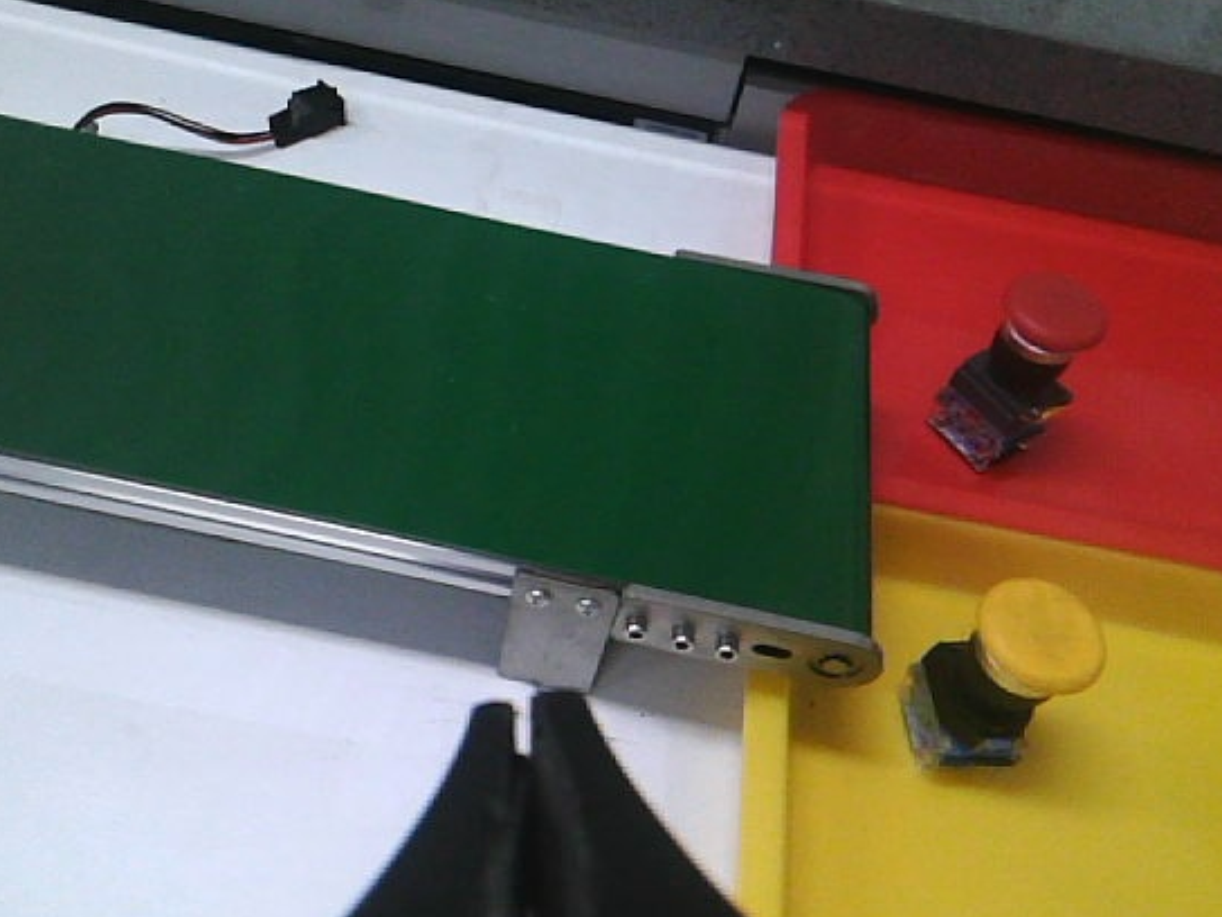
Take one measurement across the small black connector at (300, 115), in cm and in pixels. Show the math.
Physical span ≈ 3.7 cm
Edges: (271, 128), (339, 99)
Apparent span = √((339 − 271)² + (128 − 99)²) = 74 px
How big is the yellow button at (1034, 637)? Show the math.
Physical span ≈ 3.7 cm
Edges: (980, 642), (1100, 632)
Apparent span = √((1100 − 980)² + (642 − 632)²) = 120 px
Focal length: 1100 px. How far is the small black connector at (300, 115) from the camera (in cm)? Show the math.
Distance from the camera = focal length × physical span / apparent span = 1100 × 3.7 / 74 = 55.0 cm
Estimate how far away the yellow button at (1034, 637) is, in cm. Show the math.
Distance from the camera = focal length × physical span / apparent span = 1100 × 3.7 / 120 = 33.9 cm
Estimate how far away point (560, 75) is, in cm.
57.5
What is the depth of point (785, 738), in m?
0.35
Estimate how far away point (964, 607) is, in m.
0.42
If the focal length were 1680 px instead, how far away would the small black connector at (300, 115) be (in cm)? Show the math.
Distance from the camera = focal length × physical span / apparent span = 1680 × 3.7 / 74 = 84.0 cm
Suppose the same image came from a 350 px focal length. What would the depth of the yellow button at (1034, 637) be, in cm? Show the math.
Distance from the camera = focal length × physical span / apparent span = 350 × 3.7 / 120 = 10.8 cm
